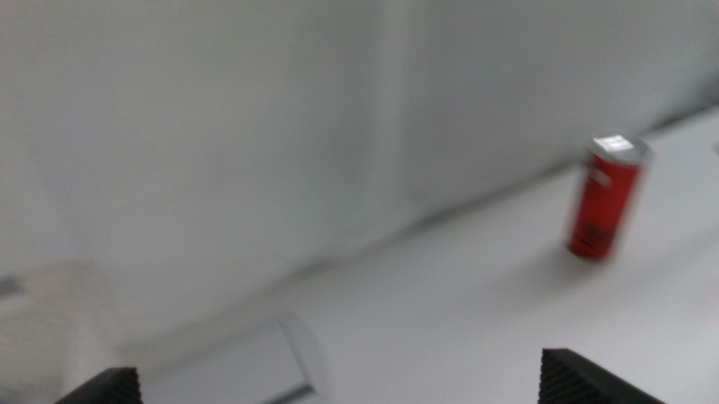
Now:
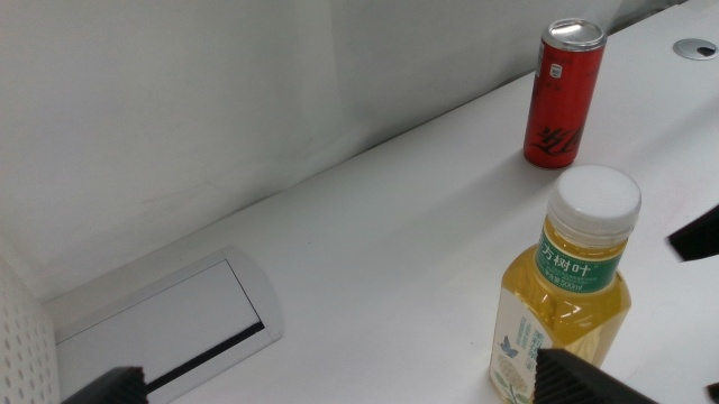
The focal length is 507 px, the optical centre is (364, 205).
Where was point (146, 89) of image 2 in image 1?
[235, 174]
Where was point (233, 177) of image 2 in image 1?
[296, 248]
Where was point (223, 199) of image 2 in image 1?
[285, 266]
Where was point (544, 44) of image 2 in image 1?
[589, 152]
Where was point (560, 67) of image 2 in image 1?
[603, 175]
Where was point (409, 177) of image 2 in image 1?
[456, 260]
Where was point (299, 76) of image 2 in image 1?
[363, 165]
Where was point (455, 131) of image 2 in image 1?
[501, 219]
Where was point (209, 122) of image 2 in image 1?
[282, 202]
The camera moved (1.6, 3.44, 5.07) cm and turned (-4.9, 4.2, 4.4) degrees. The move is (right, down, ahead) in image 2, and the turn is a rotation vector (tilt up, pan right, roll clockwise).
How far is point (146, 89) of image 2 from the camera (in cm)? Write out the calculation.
Match in image 1: (235, 174)
Lens distortion: small
Without the rotation = (235, 174) rotated by (4.9, -4.2, -4.4) degrees = (190, 141)
Disparity in y = 141 - 89 = 52 px
Pixels from centre = 141 - 205 = -64 px
Depth = (focal length * move down - pixels from centre * move ahead) / disparity = (507 * 3.44 - (-64) * 5.07) / 52 = (1744.08 - (-324.48)) / 52 = 2068.56 / 52 = 39.8 cm
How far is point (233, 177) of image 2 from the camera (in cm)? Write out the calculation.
Match in image 1: (296, 248)
Lens distortion: small
Without the rotation = (296, 248) rotated by (4.9, -4.2, -4.4) degrees = (260, 211)
Disparity in y = 211 - 177 = 34 px
Pixels from centre = 211 - 205 = 6 px
Depth = (focal length * move down - pixels from centre * move ahead) / disparity = (507 * 3.44 - 6 * 5.07) / 34 = (1744.08 - 30.42) / 34 = 1713.66 / 34 = 50.4 cm
